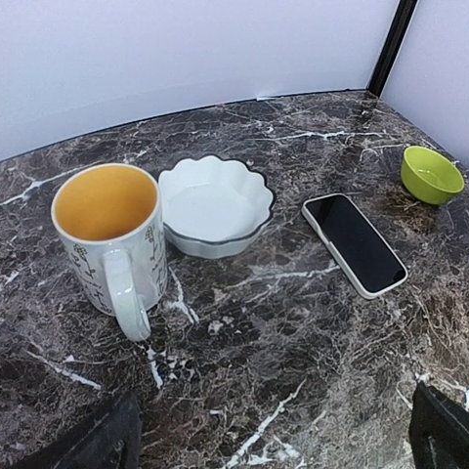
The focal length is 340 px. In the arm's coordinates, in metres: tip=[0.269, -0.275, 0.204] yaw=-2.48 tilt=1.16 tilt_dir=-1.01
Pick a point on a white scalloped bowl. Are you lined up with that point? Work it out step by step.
White scalloped bowl: at (219, 202)
Spot straight below the gripper: (227, 456)
Offset right in the picture ≈ -0.027 m
Offset up in the picture ≈ 0.278 m
Picture right, in the arm's axes = (cos(yaw), sin(yaw)) = (cos(-2.48), sin(-2.48)) = (-0.789, -0.614)
Picture up, in the arm's axes = (-sin(yaw), cos(yaw)) = (0.614, -0.789)
Move = offset right × picture right + offset up × picture up = -0.027 × (-0.789, -0.614) + 0.278 × (0.614, -0.789) = (0.192, -0.203) m
New position = tip + move = (0.269, -0.275) + (0.192, -0.203) = (0.461, -0.478) m
Distance to move = √(0.192² + (-0.203)²) = 0.279 m
Lined up (within 0.02 m)? 0.279 ≥ 0.02, so no
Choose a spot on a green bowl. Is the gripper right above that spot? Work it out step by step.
Green bowl: at (418, 178)
Spot straight below the gripper: (227, 456)
Offset right in the picture ≈ 0.253 m
Offset up in the picture ≈ 0.346 m
Picture right, in the arm's axes = (cos(yaw), sin(yaw)) = (cos(-2.48), sin(-2.48)) = (-0.789, -0.614)
Picture up, in the arm's axes = (-sin(yaw), cos(yaw)) = (0.614, -0.789)
Move = offset right × picture right + offset up × picture up = 0.253 × (-0.789, -0.614) + 0.346 × (0.614, -0.789) = (0.013, -0.428) m
New position = tip + move = (0.269, -0.275) + (0.013, -0.428) = (0.282, -0.703) m
Distance to move = √(0.013² + (-0.428)²) = 0.428 m
Lined up (within 0.02 m)? 0.428 ≥ 0.02, so no
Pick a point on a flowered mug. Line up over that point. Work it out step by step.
Flowered mug: at (106, 210)
Spot straight below the gripper: (227, 456)
Offset right in the picture ≈ -0.127 m
Offset up in the picture ≈ 0.182 m
Picture right, in the arm's axes = (cos(yaw), sin(yaw)) = (cos(-2.48), sin(-2.48)) = (-0.789, -0.614)
Picture up, in the arm's axes = (-sin(yaw), cos(yaw)) = (0.614, -0.789)
Move = offset right × picture right + offset up × picture up = -0.127 × (-0.789, -0.614) + 0.182 × (0.614, -0.789) = (0.212, -0.066) m
New position = tip + move = (0.269, -0.275) + (0.212, -0.066) = (0.481, -0.341) m
Distance to move = √(0.212² + (-0.066)²) = 0.222 m
Lined up to begin with (within 0.02 m)? 0.222 ≥ 0.02, so no
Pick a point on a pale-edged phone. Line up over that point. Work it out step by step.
Pale-edged phone: at (370, 264)
Spot straight below the gripper: (227, 456)
Offset right in the picture ≈ 0.155 m
Offset up in the picture ≈ 0.207 m
Picture right, in the arm's axes = (cos(yaw), sin(yaw)) = (cos(-2.48), sin(-2.48)) = (-0.789, -0.614)
Picture up, in the arm's axes = (-sin(yaw), cos(yaw)) = (0.614, -0.789)
Move = offset right × picture right + offset up × picture up = 0.155 × (-0.789, -0.614) + 0.207 × (0.614, -0.789) = (0.005, -0.258) m
New position = tip + move = (0.269, -0.275) + (0.005, -0.258) = (0.274, -0.533) m
Distance to move = √(0.005² + (-0.258)²) = 0.258 m
Lined up to begin with (within 0.02 m)? 0.258 ≥ 0.02, so no
